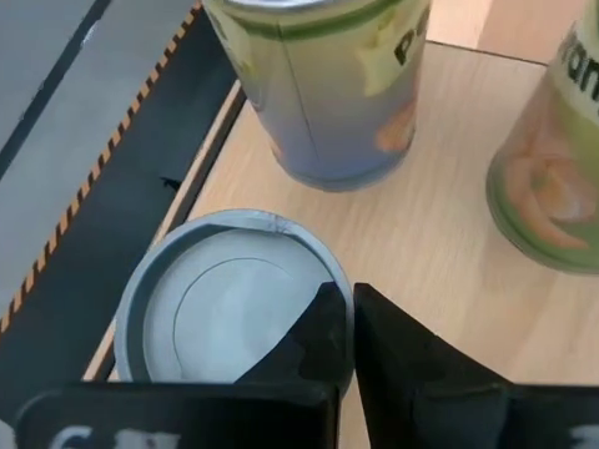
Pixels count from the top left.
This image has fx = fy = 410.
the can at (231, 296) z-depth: 11.9 centimeters
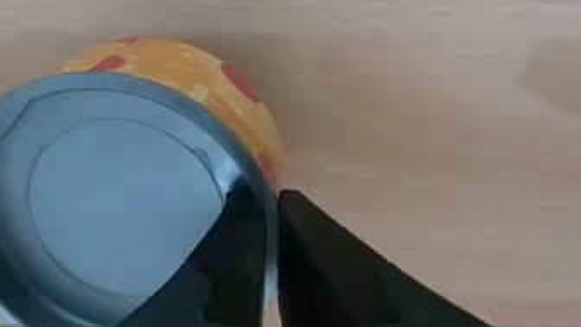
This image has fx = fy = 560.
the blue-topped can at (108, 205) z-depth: 11.1 centimeters
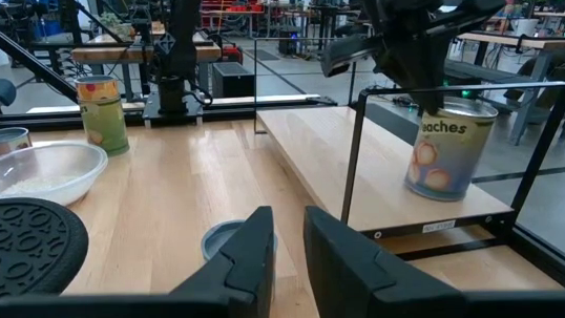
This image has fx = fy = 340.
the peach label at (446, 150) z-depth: 36.1 centimeters
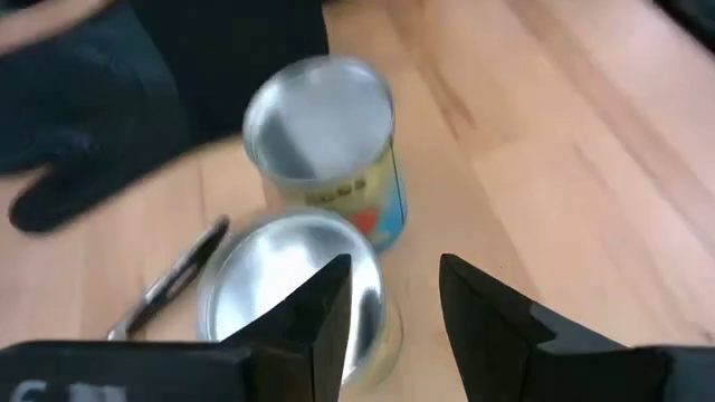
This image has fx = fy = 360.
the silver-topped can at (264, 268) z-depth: 13.7 centimeters
